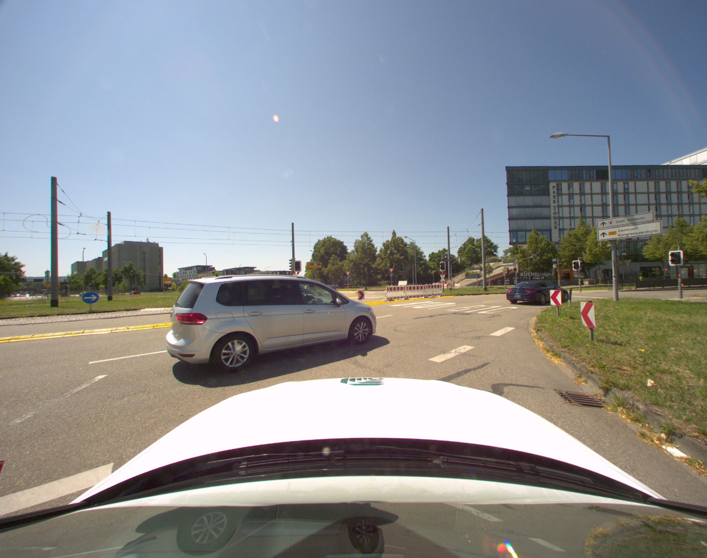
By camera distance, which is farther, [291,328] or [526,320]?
[526,320]

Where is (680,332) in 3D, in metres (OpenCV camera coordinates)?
(7.80, 1.31, 6.41)

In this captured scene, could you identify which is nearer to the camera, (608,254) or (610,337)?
(610,337)

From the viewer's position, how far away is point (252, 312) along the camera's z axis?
15.5 ft

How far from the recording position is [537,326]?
293 inches

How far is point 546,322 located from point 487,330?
177 cm

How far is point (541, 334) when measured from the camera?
6335mm

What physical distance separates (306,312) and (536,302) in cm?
1436

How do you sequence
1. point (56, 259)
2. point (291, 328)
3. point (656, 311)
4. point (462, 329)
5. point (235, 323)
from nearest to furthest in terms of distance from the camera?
point (235, 323) → point (291, 328) → point (462, 329) → point (656, 311) → point (56, 259)

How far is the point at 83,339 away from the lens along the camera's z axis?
7.17 metres

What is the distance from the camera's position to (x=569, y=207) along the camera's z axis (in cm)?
6491

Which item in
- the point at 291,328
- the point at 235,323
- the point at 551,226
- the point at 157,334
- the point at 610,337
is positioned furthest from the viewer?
the point at 551,226

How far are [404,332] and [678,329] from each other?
6.81 metres

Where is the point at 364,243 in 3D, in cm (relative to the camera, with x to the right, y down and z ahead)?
(148, -772, 6059)

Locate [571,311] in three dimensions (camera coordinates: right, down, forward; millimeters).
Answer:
(7984, 1243, 9930)

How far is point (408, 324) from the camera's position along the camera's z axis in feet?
28.9

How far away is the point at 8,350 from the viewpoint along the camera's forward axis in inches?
242

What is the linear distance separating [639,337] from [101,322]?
54.9ft

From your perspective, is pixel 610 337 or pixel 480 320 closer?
pixel 610 337

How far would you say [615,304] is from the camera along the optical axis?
1256 centimetres

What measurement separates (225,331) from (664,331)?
376 inches

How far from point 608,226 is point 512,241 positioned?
5446 centimetres

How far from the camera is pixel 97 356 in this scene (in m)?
5.45
